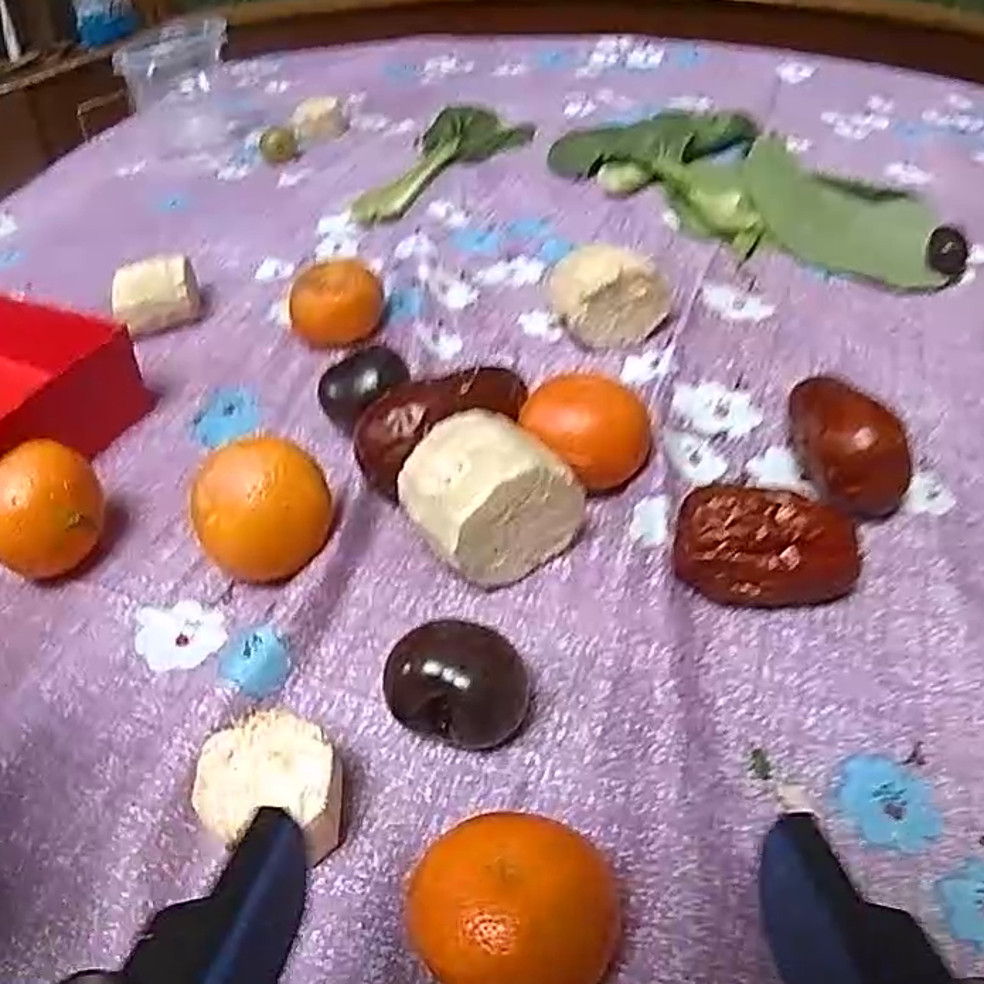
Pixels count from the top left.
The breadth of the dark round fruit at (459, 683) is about one inch.
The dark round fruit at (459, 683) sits six inches from the camera.
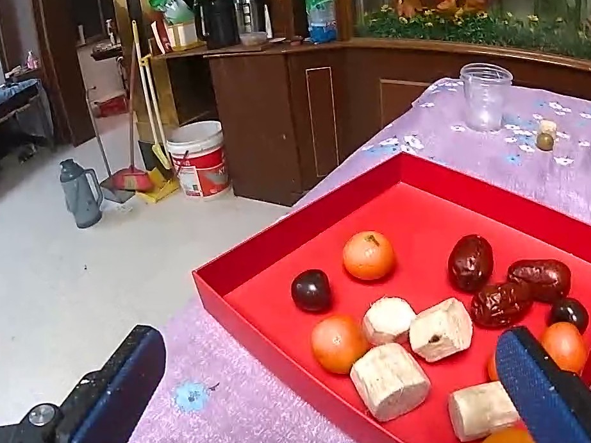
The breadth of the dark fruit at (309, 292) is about one inch.
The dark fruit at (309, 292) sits ten inches from the camera.
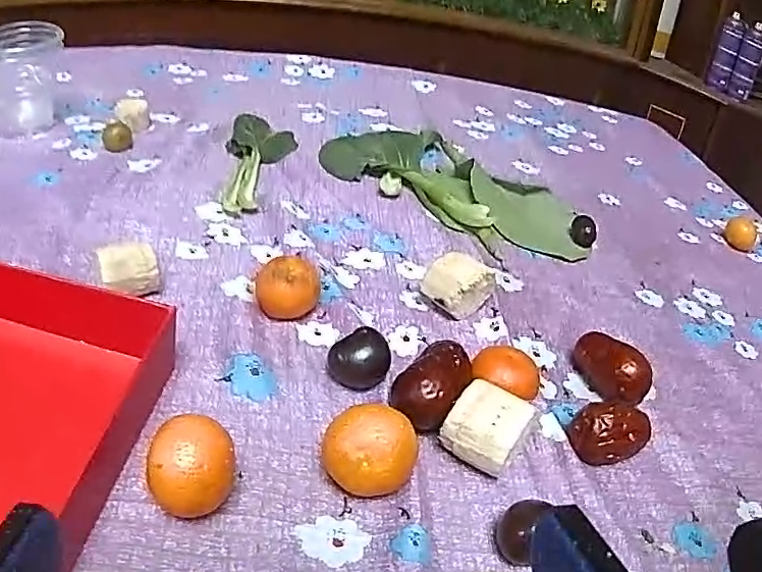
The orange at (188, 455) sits eight inches from the camera.
